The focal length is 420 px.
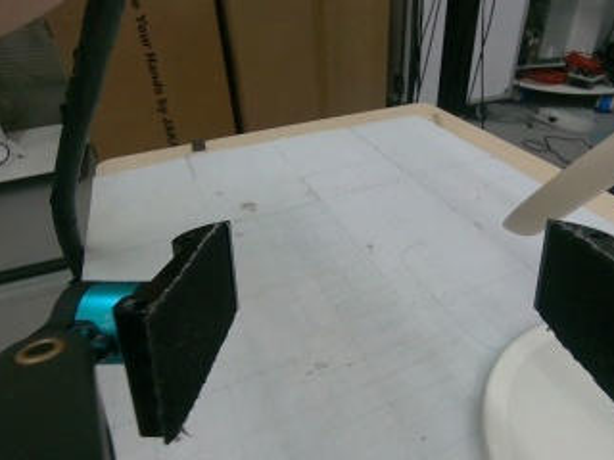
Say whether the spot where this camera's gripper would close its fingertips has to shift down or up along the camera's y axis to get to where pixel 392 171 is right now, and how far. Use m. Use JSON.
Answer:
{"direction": "up", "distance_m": 0.083}

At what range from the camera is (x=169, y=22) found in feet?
5.505

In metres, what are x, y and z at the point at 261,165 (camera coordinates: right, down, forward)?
(-0.060, -0.088, 0.579)

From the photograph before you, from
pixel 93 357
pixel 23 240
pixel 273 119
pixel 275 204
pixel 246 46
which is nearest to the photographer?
pixel 93 357

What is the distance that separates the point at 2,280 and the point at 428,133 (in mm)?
1458

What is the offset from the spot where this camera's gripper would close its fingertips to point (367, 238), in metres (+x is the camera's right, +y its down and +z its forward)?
(0.043, 0.002, 0.306)

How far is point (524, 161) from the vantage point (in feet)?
1.828

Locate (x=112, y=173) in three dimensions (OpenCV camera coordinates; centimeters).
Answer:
(-26.3, -7.7, 59.1)

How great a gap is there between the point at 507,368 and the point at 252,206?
31.9cm

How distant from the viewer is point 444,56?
1539 millimetres

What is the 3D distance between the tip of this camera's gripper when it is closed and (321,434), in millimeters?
183

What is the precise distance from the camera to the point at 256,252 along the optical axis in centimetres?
41.2

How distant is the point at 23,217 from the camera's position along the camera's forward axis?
6.000ft

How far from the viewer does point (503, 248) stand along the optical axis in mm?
388

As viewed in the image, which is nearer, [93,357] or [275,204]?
[93,357]

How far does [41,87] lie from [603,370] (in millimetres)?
2885

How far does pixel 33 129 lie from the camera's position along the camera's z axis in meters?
2.530

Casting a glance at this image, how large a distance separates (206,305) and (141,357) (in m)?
0.020

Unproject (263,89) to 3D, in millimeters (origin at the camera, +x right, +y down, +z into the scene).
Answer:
(-197, -659, 1969)

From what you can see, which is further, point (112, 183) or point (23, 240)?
point (23, 240)

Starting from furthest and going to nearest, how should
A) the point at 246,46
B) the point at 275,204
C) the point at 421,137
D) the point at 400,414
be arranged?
the point at 246,46 > the point at 421,137 > the point at 275,204 > the point at 400,414

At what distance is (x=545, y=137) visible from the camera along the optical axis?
2421mm

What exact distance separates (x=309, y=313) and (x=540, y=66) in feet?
11.163

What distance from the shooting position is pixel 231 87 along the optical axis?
77.60 inches

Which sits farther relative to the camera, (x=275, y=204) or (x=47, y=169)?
(x=47, y=169)

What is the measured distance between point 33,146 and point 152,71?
41.72 inches

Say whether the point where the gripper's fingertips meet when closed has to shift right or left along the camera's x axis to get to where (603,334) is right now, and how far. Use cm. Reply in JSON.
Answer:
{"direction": "right", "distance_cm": 3.8}
